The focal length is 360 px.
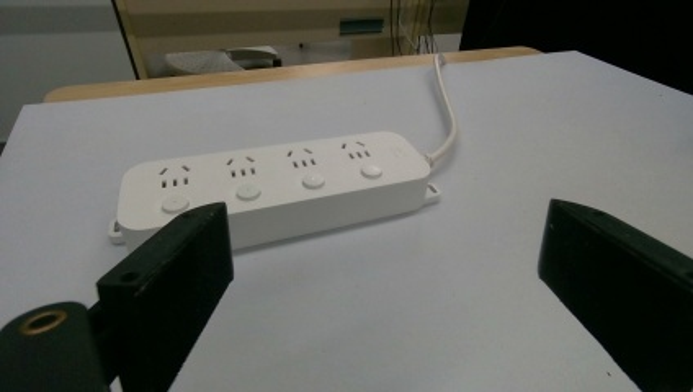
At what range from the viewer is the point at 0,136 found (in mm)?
1146

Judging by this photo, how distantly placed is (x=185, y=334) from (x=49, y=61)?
55.23 inches

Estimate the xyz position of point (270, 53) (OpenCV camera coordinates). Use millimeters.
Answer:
(-390, -732, 1806)

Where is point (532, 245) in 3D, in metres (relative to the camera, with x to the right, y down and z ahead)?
(0.130, 0.035, 0.247)

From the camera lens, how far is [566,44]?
111.1cm

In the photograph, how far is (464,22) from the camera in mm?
1518

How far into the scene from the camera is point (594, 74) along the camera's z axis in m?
0.545

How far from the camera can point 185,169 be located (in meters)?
0.235

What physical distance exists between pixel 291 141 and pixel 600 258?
11.03 inches

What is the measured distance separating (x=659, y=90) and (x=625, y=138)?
8.17 inches

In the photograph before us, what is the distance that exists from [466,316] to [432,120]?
236mm

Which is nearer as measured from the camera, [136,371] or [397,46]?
[136,371]

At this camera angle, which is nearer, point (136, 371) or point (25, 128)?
point (136, 371)

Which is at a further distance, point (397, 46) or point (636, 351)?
point (397, 46)

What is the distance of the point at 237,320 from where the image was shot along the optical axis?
189mm

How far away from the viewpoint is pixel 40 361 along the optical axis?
0.049 m

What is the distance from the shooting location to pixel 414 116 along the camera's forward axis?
384 mm

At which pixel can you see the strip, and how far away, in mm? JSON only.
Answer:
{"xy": [275, 188], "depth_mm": 226}
